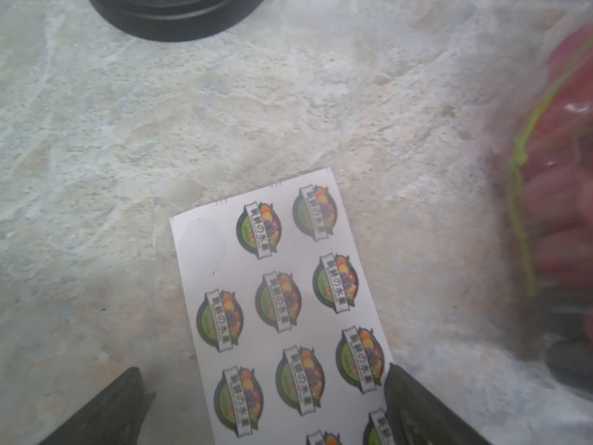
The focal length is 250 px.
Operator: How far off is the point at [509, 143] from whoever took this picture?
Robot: Around 13.0 cm.
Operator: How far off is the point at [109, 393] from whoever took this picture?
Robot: Around 6.9 cm.
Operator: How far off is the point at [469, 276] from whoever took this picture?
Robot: Around 11.2 cm.
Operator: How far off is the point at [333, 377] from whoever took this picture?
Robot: Around 9.5 cm.
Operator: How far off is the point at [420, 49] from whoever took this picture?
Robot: Around 13.9 cm.
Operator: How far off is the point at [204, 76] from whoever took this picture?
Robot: Around 12.3 cm.
